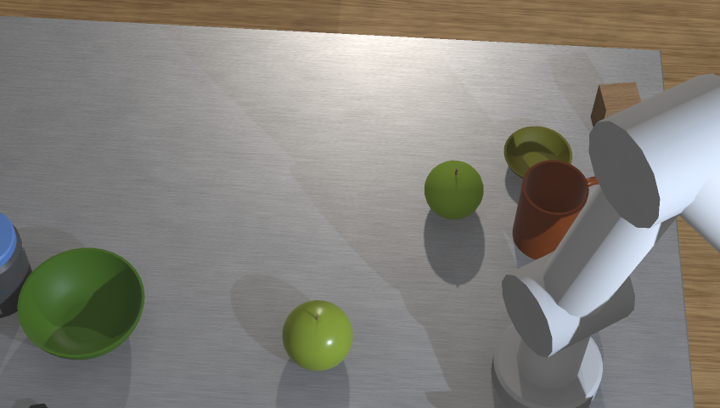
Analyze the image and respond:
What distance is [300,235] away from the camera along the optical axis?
5.223 ft

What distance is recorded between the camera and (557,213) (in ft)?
4.912

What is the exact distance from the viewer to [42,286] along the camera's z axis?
151.2 cm

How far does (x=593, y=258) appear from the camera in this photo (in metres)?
1.187

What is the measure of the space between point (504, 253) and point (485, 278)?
0.042 metres

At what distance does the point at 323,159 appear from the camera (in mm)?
1654

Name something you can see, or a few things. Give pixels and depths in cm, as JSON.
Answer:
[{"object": "mug", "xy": [553, 195], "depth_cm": 159.1}]

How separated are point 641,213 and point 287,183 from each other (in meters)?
0.670

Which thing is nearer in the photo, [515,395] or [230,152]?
[515,395]

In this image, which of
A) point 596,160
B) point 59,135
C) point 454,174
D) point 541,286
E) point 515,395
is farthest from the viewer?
point 59,135

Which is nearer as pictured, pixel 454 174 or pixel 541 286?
pixel 541 286

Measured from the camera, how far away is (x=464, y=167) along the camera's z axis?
5.171 ft

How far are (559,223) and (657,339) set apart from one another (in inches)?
6.78

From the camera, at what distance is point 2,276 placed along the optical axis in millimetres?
1456

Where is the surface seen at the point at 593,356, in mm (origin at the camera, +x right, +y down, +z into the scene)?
(254, 166, 1470)

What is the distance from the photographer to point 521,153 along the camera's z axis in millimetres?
1660

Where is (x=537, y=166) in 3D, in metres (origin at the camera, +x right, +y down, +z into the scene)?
(0.201, -0.043, 1.534)

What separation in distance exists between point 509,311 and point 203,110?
524mm
